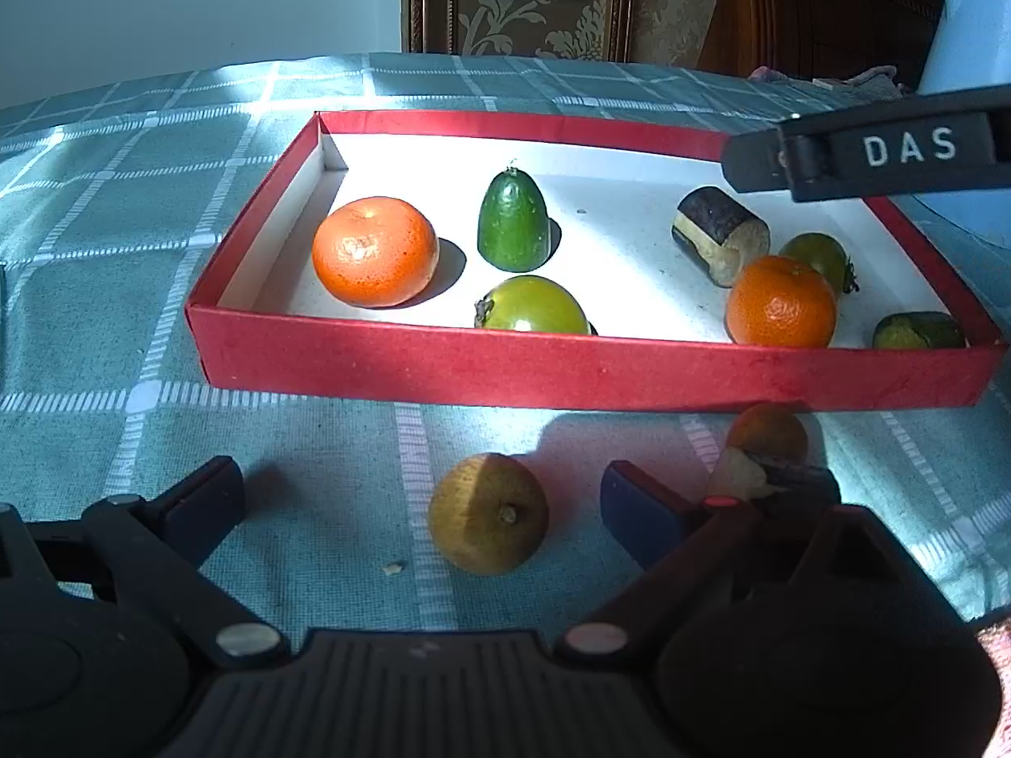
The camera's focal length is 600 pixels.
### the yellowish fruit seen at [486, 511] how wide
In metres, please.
About 0.028 metres across.

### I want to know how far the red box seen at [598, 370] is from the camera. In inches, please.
6.5 inches, roughly.

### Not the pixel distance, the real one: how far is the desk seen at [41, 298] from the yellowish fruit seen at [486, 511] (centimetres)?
Close to 22.0 centimetres.

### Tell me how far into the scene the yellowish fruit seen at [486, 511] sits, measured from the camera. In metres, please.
0.129 metres, roughly.

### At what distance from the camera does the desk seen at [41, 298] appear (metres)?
0.231 metres from the camera.

